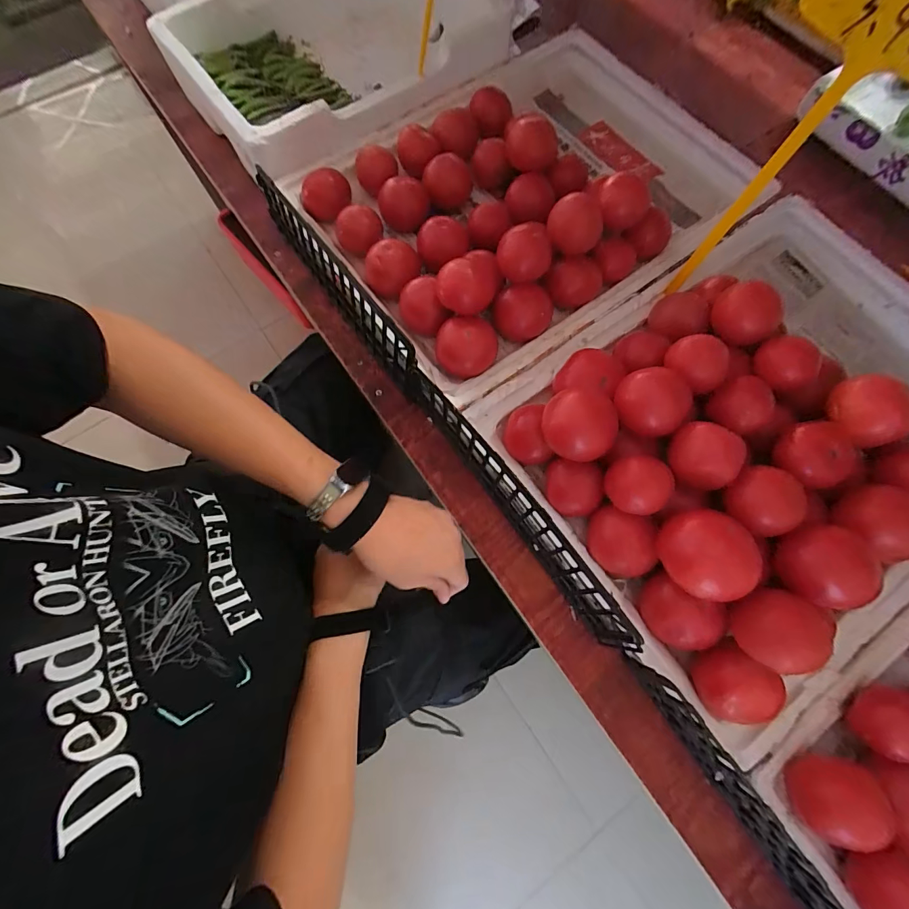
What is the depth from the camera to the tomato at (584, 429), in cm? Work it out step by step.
Edge pixels: (541, 425), (618, 425)
Physical span across the view: about 8.4 cm
Span in the image = 618 - 541 = 77 px
Focal length: about 410 px
Depth = focal length * physical span / span in the image = 410 * 8.4 / 77 = 44.7 cm
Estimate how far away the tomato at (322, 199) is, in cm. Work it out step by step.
Edge pixels: (326, 167), (326, 224)
Physical span across the view: about 8.1 cm
Span in the image = 224 - 167 = 57 px
Depth = focal length * physical span / span in the image = 410 * 8.1 / 57 = 58.3 cm
